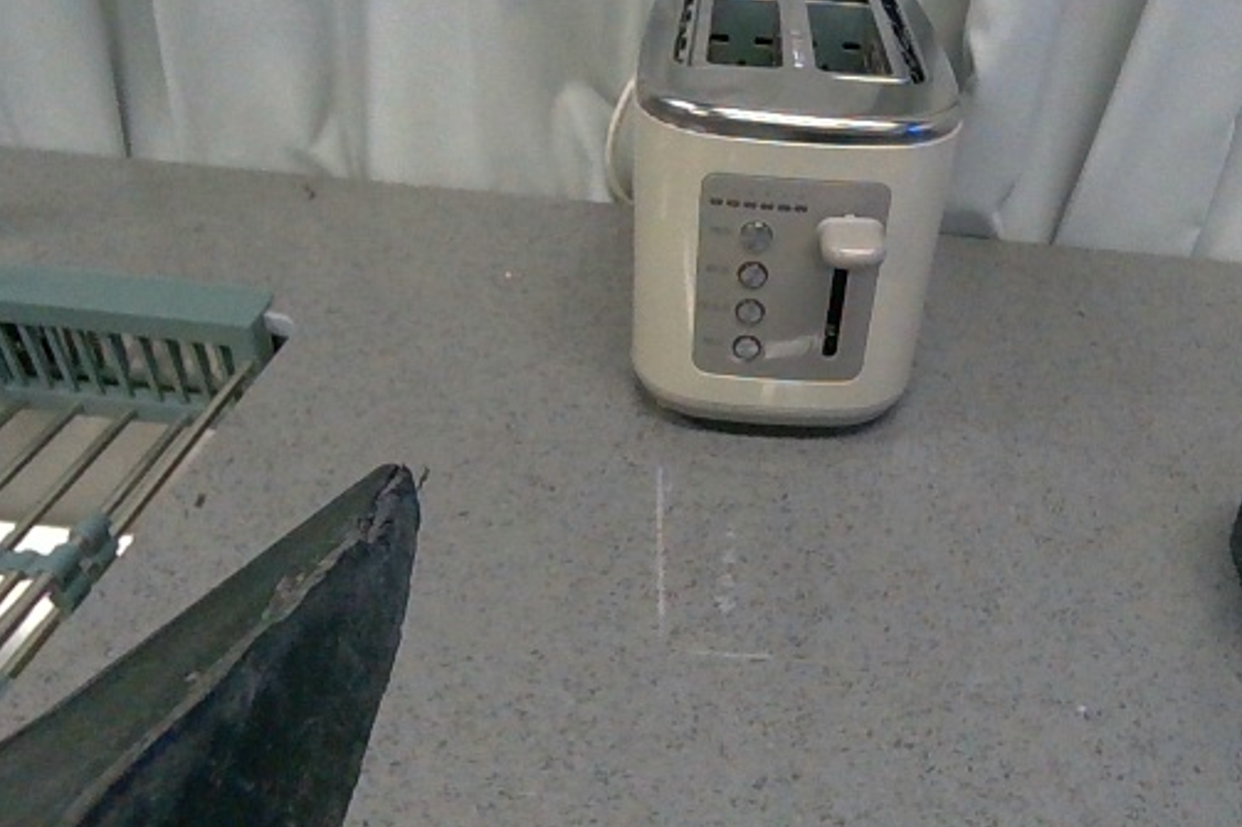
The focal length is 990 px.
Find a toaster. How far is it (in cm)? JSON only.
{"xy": [793, 90], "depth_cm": 43.4}
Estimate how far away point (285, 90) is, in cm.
71.9
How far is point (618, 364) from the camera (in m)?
0.569
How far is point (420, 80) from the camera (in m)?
0.711
